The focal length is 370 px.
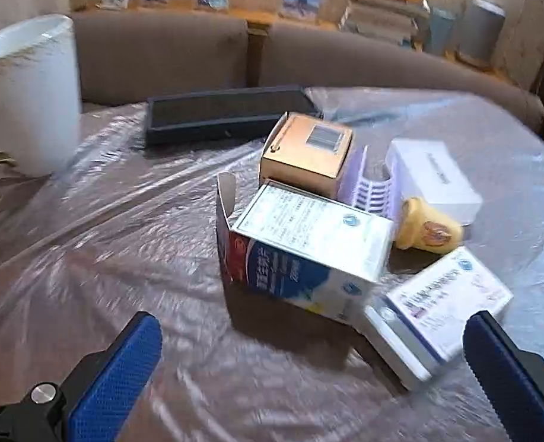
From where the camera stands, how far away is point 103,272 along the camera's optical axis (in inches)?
8.11

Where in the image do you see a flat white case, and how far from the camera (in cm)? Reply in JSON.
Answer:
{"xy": [433, 180], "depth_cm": 25.3}

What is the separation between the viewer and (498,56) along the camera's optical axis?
1.047 m

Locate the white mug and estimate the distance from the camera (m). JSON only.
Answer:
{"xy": [29, 97], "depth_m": 0.196}

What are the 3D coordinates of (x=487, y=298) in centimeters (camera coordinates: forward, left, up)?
(18.9, -12.9, -4.8)

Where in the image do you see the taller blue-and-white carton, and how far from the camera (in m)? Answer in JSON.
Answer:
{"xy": [302, 257], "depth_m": 0.171}

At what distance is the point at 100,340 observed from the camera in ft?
0.580

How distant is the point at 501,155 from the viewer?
33.6 cm

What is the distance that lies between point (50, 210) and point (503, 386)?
11.03 inches

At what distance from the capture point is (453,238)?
217mm

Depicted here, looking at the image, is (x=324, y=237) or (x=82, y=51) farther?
(x=82, y=51)

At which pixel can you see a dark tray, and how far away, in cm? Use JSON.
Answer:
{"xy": [225, 115], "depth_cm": 30.1}

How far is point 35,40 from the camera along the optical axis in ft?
0.586

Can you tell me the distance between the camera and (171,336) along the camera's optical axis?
0.184m

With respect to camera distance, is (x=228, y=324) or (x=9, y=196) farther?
(x=9, y=196)

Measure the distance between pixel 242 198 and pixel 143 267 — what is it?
86 mm

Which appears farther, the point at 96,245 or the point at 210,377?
the point at 96,245

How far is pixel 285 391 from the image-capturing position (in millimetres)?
168

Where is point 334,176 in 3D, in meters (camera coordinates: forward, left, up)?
(0.195, -0.034, 0.024)

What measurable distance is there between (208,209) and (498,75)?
126.8cm

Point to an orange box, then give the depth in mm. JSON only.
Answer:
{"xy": [308, 150], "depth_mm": 209}

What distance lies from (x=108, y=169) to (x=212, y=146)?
0.087 meters
